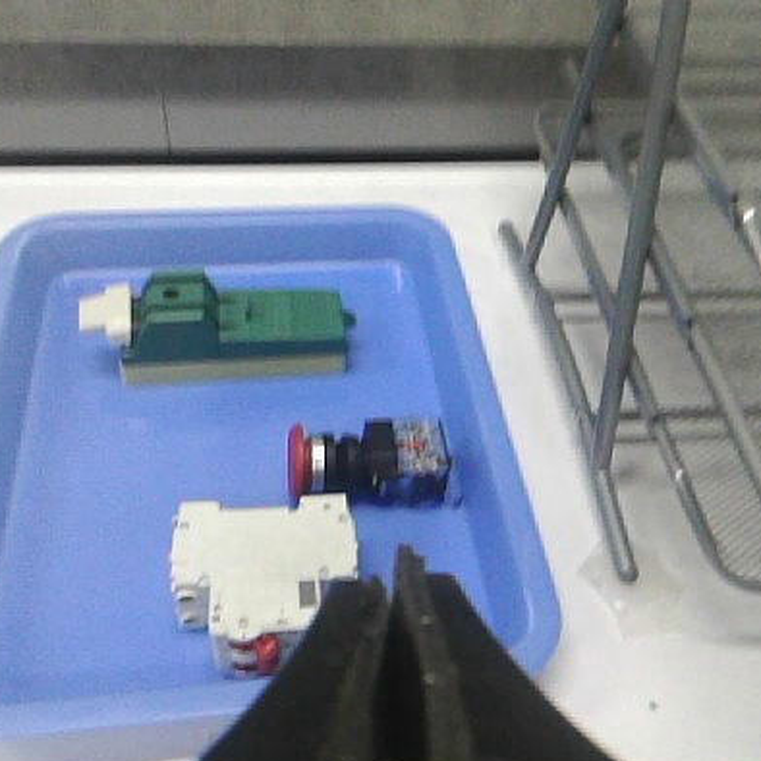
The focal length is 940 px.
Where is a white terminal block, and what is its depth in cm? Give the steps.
Pixel: (107, 310)
Edge pixels: (80, 314), (130, 314)
Span in pixels = 130 - 80 = 50 px
Physical span ≈ 2.7 cm
Depth = focal length · physical span / span in pixels = 940 · 2.7 / 50 = 50.8 cm
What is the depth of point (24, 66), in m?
0.600
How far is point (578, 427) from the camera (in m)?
0.489
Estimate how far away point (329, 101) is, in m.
0.641
